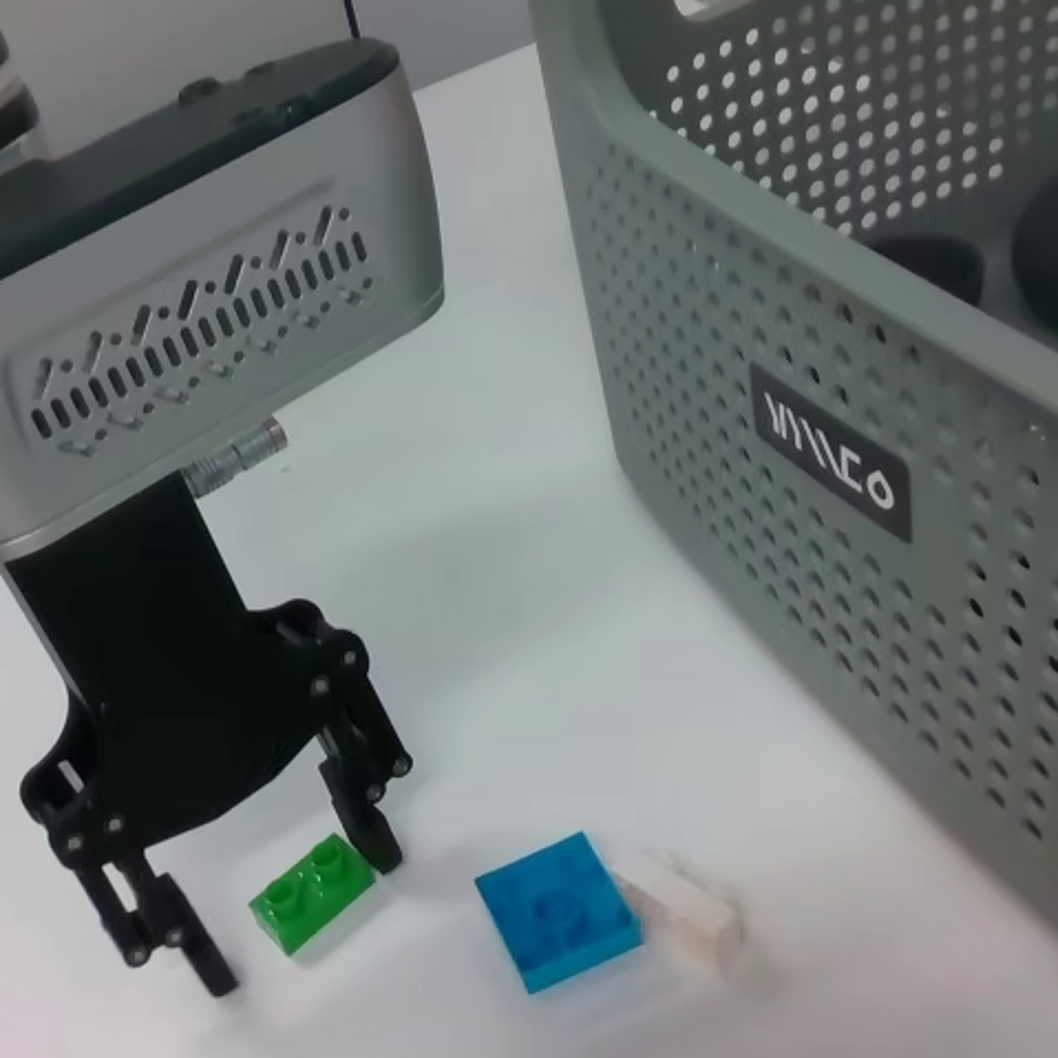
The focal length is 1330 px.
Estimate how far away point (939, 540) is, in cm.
26.8
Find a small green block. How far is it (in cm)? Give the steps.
Location: (294, 908)
Opposite edges: (268, 930), (358, 853)
Span in pixels = √((358 − 268)² + (930 − 853)²) = 118 px
Physical span ≈ 3.2 cm
Distance = focal length × physical span / span in pixels = 1330 × 3.2 / 118 = 36.1 cm
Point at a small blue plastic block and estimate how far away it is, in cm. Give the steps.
Location: (559, 913)
Opposite edges: (534, 854), (587, 968)
Span in pixels = √((587 − 534)² + (968 − 854)²) = 126 px
Physical span ≈ 3.2 cm
Distance = focal length × physical span / span in pixels = 1330 × 3.2 / 126 = 33.8 cm
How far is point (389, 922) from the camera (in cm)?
35.6
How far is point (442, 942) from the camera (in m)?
0.347
